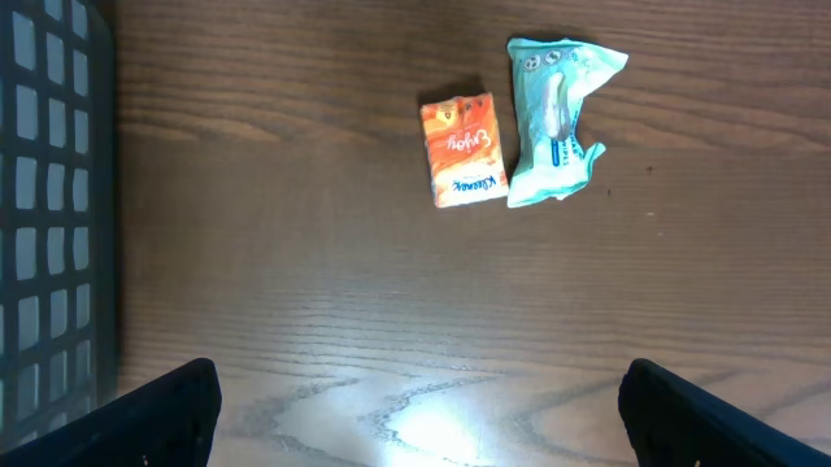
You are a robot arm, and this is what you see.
Prompt: the small orange packet at column 457, row 118, width
(in cm)
Response: roughly 4.8 cm

Prompt: How much length does the small orange packet at column 457, row 118 have, in cm?
Response: roughly 7.5 cm

